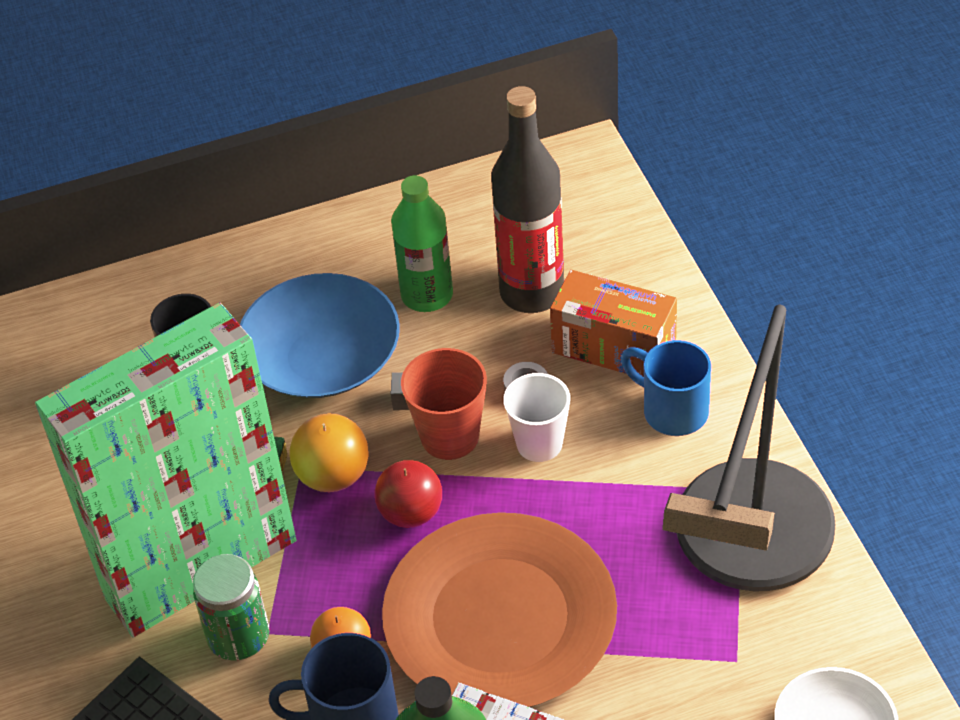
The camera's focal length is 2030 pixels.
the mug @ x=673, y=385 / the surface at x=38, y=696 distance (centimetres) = 76
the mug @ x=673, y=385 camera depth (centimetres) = 225
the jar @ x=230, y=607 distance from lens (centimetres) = 198
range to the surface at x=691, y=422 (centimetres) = 220
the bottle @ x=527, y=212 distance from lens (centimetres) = 221
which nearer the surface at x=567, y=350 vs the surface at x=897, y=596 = surface at x=567, y=350
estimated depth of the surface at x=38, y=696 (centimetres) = 204
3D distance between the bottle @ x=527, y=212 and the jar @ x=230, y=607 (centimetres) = 55
